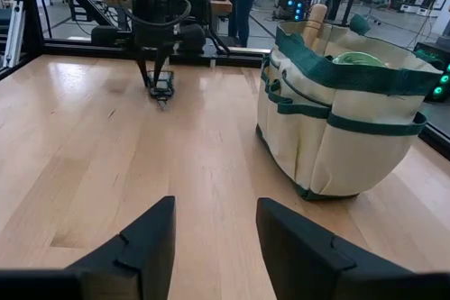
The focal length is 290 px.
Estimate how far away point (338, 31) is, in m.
0.335
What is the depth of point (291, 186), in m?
0.332
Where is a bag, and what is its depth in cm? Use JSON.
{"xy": [341, 120], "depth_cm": 24.5}
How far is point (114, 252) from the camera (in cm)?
6.5
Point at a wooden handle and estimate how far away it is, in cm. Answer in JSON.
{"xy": [316, 22], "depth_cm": 32.6}
